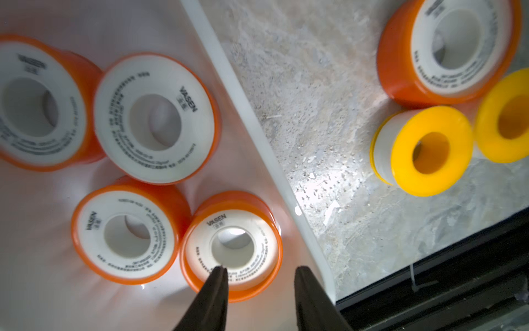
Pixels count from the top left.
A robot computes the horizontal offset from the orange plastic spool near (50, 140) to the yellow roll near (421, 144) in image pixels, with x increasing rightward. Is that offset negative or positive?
positive
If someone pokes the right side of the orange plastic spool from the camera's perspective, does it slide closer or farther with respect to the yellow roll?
farther
